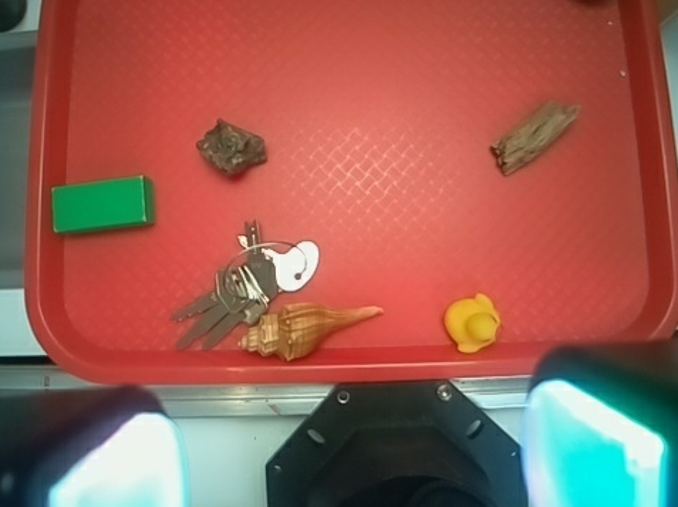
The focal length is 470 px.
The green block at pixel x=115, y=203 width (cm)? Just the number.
3.0
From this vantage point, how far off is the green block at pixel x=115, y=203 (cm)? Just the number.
28.2
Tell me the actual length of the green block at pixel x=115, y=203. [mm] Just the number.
63
